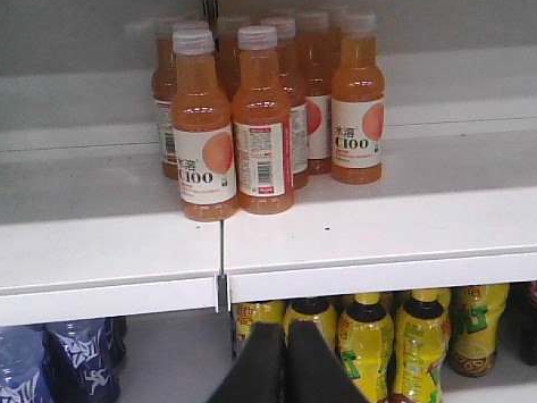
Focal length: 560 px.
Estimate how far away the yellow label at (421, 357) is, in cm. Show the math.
Actual size ≈ 5.6 cm
Edge pixels: (396, 354), (443, 360)
Size in pixels = √((443 − 396)² + (360 − 354)²) = 47 px
Distance from the camera = focal length × actual size ÷ size in pixels = 560 × 5.6 ÷ 47 = 66.7 cm
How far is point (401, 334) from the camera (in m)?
0.675
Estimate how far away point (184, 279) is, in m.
0.524
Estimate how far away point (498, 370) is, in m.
0.815
